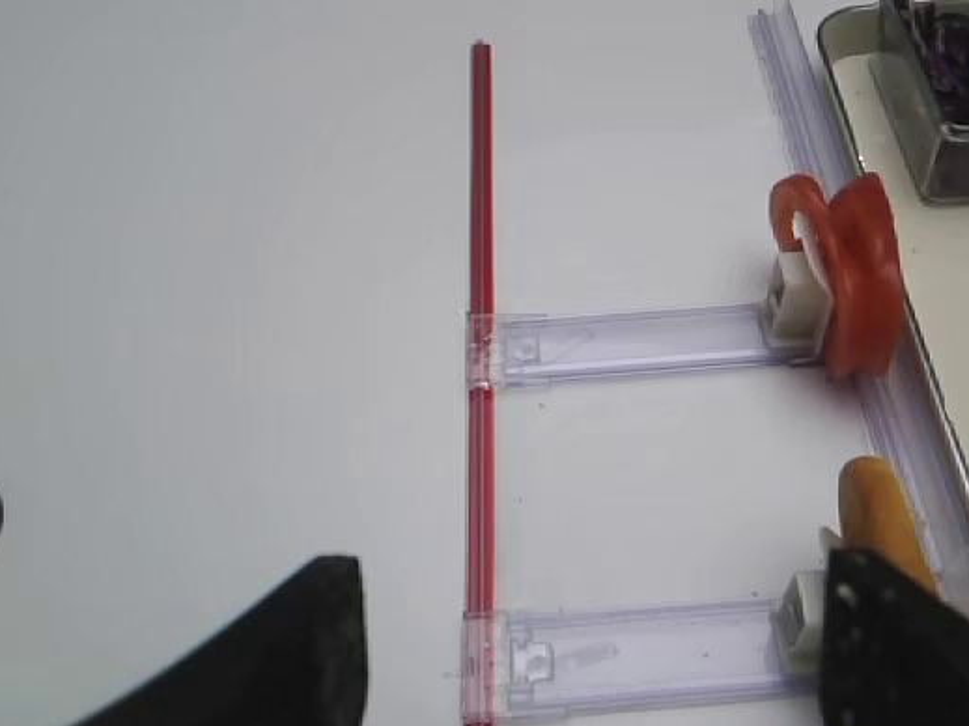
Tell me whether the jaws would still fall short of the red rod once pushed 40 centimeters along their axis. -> No.
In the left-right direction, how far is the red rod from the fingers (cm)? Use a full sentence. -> The lateral move that lines the hand up with the red rod is 4.1 centimeters left.
